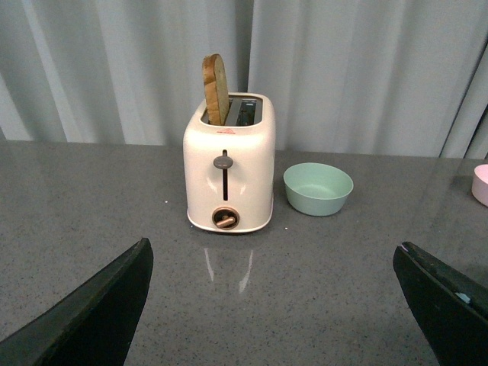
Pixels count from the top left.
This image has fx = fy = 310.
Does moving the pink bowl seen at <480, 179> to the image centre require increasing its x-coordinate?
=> No
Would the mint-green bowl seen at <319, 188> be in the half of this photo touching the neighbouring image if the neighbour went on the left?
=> No
